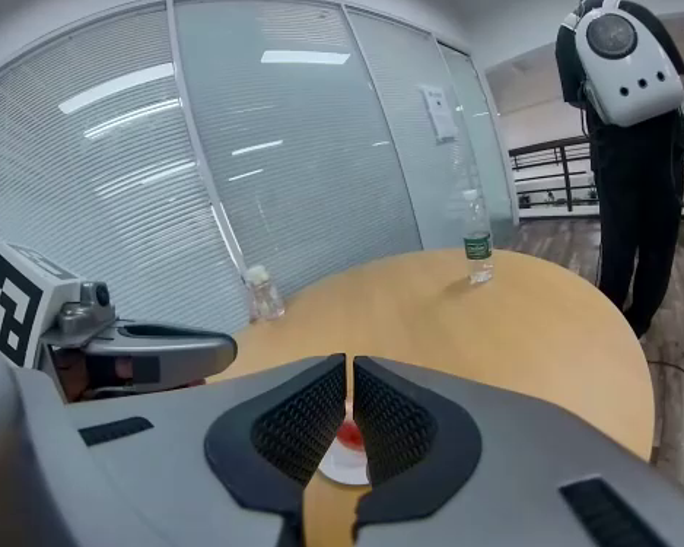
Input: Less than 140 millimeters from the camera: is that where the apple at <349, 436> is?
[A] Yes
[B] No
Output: B
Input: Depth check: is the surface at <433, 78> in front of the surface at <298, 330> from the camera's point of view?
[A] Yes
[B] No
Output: B
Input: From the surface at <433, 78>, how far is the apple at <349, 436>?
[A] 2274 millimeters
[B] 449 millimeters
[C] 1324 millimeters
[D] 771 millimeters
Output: A
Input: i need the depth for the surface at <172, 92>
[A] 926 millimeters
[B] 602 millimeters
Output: B
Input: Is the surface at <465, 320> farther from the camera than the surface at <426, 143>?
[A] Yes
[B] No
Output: B
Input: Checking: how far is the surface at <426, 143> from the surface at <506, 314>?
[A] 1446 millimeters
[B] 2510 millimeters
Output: A
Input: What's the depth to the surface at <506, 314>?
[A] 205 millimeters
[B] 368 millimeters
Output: B
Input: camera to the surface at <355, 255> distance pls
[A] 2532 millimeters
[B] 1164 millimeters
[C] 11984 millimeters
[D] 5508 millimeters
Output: B
